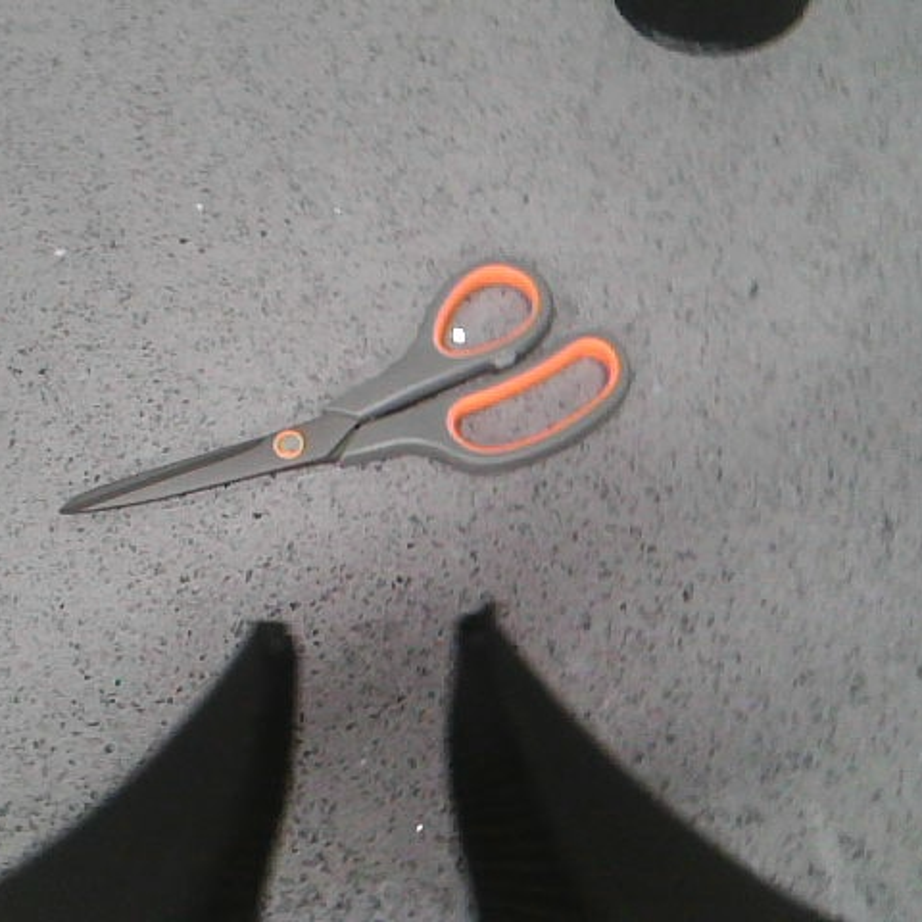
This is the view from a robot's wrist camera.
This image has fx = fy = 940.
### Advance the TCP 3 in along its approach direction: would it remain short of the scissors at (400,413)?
yes

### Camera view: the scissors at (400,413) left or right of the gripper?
right

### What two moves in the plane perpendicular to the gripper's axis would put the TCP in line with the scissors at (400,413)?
right by 0.4 in, down by 1.6 in

